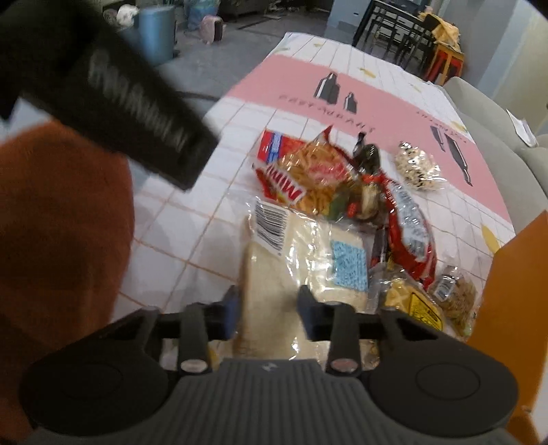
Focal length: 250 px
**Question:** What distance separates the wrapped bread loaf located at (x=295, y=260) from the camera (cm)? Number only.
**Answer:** 14.9

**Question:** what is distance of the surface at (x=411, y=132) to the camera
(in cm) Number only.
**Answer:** 40.3

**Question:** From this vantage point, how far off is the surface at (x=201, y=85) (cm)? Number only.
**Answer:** 114.0

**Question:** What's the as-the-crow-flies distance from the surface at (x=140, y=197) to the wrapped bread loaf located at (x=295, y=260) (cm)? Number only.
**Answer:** 16.8

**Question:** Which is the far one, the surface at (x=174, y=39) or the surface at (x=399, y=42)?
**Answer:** surface at (x=399, y=42)

